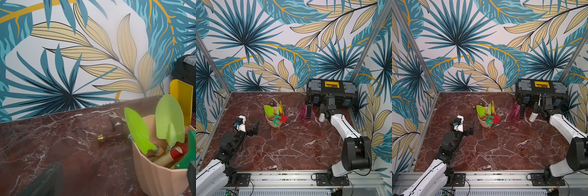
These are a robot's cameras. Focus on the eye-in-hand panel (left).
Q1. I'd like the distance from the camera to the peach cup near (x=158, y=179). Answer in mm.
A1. Somewhere near 209 mm.

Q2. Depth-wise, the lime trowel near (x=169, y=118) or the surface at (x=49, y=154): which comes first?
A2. The lime trowel near (x=169, y=118) is nearer the lens.

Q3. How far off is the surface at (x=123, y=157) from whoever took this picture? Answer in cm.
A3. The surface at (x=123, y=157) sits about 36.2 cm away.

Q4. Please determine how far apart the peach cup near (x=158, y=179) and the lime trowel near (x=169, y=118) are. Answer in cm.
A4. My estimate is 12.1 cm.

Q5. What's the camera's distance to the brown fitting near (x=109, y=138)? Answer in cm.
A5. The depth is 40.5 cm.

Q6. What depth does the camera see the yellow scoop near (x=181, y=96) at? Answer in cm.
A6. The depth is 24.9 cm.

